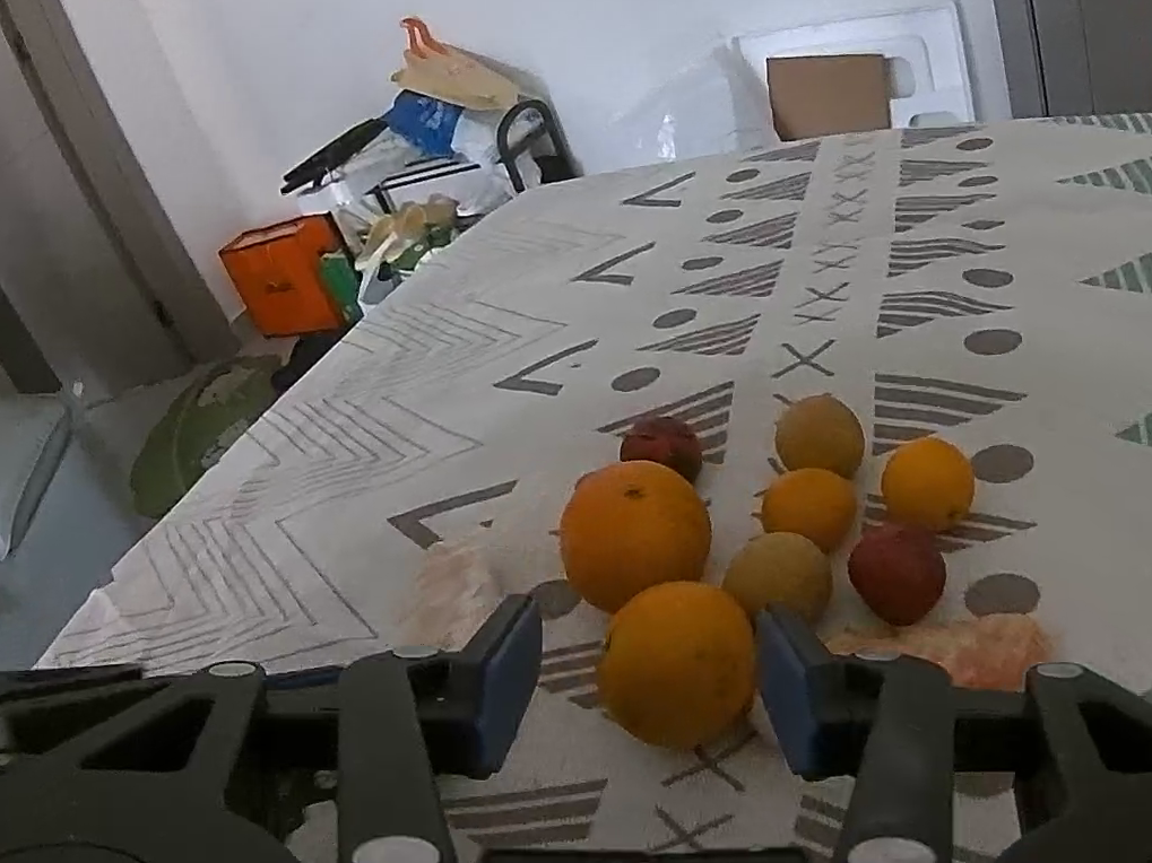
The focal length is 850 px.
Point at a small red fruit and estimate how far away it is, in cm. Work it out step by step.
Location: (894, 567)
Endpoints: (866, 603), (933, 536)
Size in the image = sqrt((933 - 866)^2 + (603 - 536)^2) = 95 px
Real size ≈ 2.3 cm
Depth = focal length * real size / size in the image = 850 * 2.3 / 95 = 20.6 cm
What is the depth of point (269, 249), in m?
2.267
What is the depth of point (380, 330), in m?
0.439
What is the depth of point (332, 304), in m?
2.307
